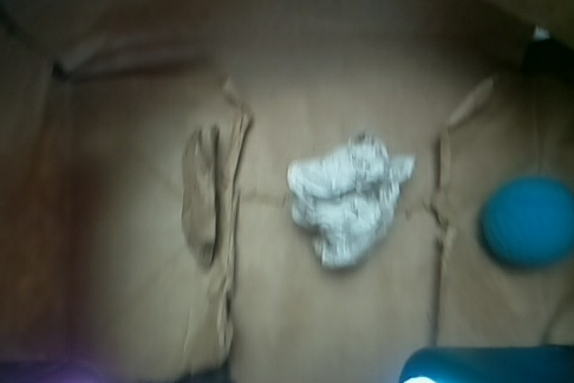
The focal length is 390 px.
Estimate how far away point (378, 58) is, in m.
0.188
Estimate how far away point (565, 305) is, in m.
0.175
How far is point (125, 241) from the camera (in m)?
0.196
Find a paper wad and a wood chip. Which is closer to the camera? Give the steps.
Paper wad: pixel (350, 195), depth ≈ 15.3 cm
Wood chip: pixel (202, 193), depth ≈ 17.3 cm
Compare the depths: 15.3 < 17.3
Closer to the camera: paper wad
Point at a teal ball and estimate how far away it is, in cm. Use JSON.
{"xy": [532, 220], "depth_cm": 15.5}
